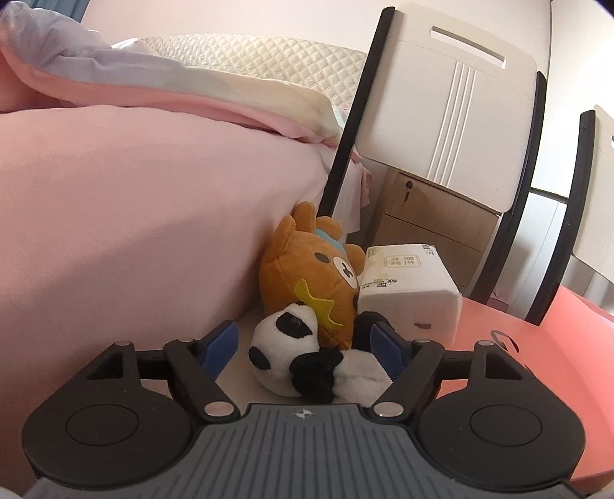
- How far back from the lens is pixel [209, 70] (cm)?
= 26.7
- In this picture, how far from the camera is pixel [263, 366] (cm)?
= 16.4
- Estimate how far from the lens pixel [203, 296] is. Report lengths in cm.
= 16.6
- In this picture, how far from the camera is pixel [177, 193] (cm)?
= 13.6
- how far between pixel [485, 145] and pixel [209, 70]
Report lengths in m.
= 0.425
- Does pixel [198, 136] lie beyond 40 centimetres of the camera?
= Nope.
